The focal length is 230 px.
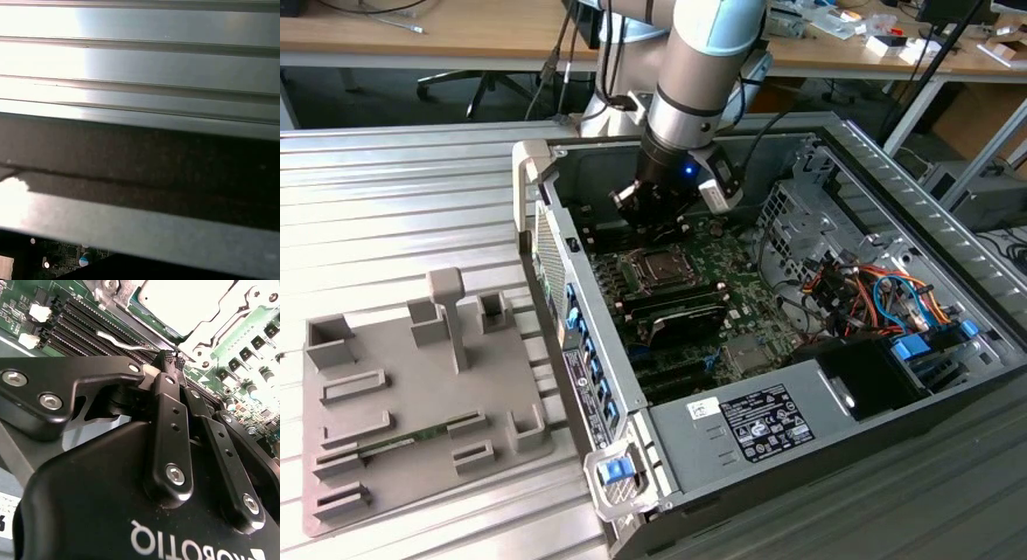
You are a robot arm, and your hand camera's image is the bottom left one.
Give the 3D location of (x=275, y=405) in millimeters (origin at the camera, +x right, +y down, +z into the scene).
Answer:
(113, -12, 187)

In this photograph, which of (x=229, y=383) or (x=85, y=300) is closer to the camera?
(x=85, y=300)

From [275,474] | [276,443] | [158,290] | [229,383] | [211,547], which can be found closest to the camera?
[211,547]

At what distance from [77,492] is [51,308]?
11.4cm

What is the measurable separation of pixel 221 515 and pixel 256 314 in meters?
0.126

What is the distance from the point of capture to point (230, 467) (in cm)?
8.6

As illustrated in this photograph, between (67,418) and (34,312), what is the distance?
8.6 centimetres

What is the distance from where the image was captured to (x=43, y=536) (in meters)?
0.051

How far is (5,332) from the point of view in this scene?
155 millimetres

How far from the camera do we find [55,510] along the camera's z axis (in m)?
0.055

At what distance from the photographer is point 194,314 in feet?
0.446

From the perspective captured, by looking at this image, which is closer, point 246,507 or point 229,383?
point 246,507

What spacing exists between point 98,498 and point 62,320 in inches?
4.80

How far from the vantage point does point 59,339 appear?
0.507ft

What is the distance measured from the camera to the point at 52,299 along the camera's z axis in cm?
12.6

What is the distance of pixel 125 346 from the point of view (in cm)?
15.7

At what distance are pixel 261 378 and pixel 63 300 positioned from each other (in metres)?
0.146

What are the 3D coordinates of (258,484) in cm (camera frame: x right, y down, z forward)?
(5.4, 2.9, 10.3)

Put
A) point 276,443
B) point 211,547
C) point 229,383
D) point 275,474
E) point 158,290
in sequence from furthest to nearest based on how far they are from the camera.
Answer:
point 276,443 > point 229,383 > point 158,290 > point 275,474 > point 211,547

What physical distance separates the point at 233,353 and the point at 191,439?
85 millimetres

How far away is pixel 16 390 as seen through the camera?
2.91 inches

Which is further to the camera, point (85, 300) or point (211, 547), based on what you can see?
point (85, 300)

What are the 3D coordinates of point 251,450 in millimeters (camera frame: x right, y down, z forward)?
(55, 15, 111)
